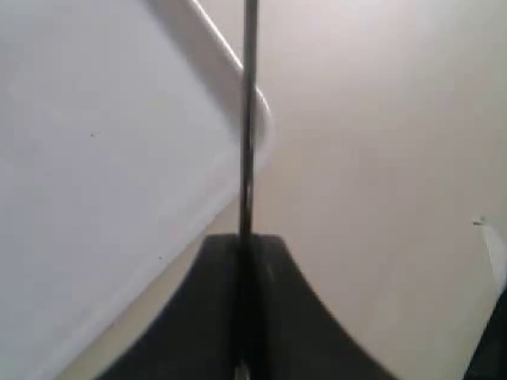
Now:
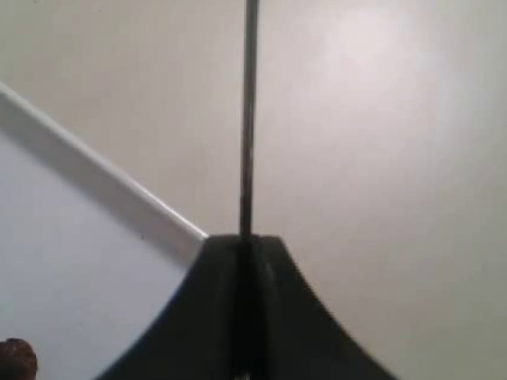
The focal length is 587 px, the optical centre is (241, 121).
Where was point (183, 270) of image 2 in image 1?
[161, 26]
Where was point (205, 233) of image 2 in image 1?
[191, 0]
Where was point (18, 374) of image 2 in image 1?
out of view
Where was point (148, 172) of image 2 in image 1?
out of view
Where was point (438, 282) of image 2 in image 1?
[395, 131]
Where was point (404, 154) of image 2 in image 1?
[405, 5]
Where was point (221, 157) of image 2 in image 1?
out of view
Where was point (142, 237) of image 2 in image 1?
out of view
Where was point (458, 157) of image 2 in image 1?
[452, 28]
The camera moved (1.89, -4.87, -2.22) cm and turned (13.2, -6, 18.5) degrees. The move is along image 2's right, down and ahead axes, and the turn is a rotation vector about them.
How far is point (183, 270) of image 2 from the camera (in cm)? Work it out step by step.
Match in image 1: (161, 26)
Lens distortion: small
Corrected for the turn = (161, 26) rotated by (-13.2, 6, -18.5) degrees = (219, 180)
Disparity in y = 180 - 270 = -90 px
Pixels from centre = 180 - 121 = 59 px
Depth = (focal length * move down - pixels from centre * move ahead) / disparity = (587 * (-4.87) - 59 * (-2.22)) / (-90) = (-2858.69 - (-130.98)) / (-90) = -2727.71 / (-90) = 30.3 cm
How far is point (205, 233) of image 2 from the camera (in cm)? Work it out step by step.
Match in image 1: (191, 0)
Lens distortion: small
Corrected for the turn = (191, 0) rotated by (-13.2, 6, -18.5) degrees = (239, 147)
Disparity in y = 147 - 233 = -86 px
Pixels from centre = 147 - 121 = 26 px
Depth = (focal length * move down - pixels from centre * move ahead) / disparity = (587 * (-4.87) - 26 * (-2.22)) / (-86) = (-2858.69 - (-57.72)) / (-86) = -2800.97 / (-86) = 32.6 cm
